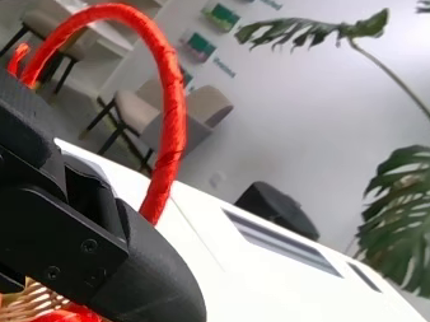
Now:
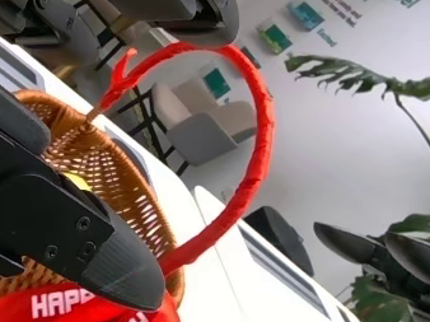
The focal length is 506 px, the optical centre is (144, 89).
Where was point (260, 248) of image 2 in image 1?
[250, 226]
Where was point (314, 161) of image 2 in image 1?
[290, 124]
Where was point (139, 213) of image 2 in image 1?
hidden
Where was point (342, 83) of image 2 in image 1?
[295, 41]
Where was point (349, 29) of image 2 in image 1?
out of view
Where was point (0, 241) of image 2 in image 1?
on the gripper
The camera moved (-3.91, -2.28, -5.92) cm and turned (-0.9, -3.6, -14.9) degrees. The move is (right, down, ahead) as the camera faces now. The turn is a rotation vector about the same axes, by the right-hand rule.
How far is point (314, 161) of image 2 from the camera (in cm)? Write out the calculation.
Same point in image 1: (290, 124)
Lens distortion: small
Corrected for the turn = (290, 124) rotated by (0.9, 3.6, 14.9) degrees = (311, 158)
Shift in x = 311 − 314 = -3 px, too small to triangulate
Depth by eye ≈ 303.5 cm
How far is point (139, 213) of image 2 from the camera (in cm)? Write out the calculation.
Same point in image 1: hidden, so can't triangulate
Depth by eye ≈ 42.6 cm
